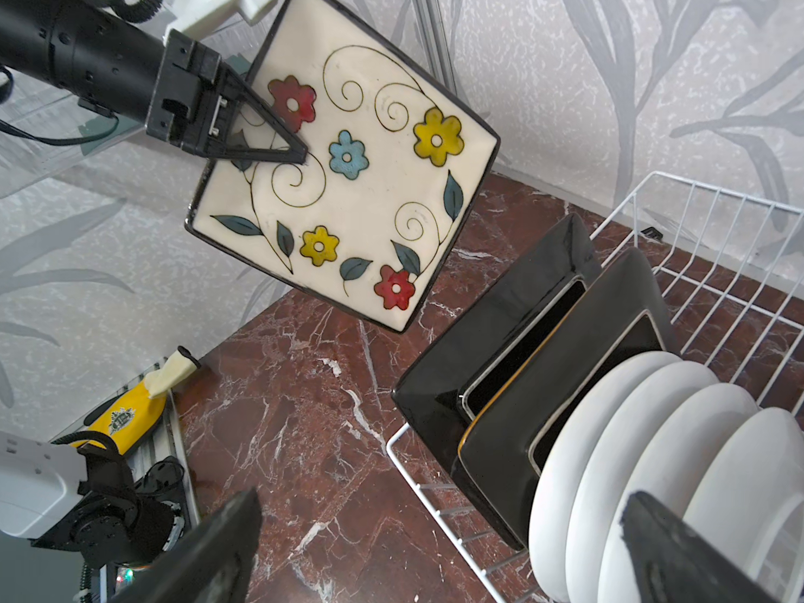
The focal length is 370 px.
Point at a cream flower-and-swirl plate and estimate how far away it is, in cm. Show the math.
Pixel: (358, 160)
Opposite edges: (288, 282), (403, 55)
Apparent size = sqrt((403 - 288)**2 + (282 - 55)**2) = 254 px
Real size ~ 21.4 cm
Depth = focal length * real size / apparent size = 370 * 21.4 / 254 = 31.2 cm
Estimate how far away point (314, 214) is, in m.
0.334
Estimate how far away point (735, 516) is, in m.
0.205
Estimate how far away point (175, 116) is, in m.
0.246
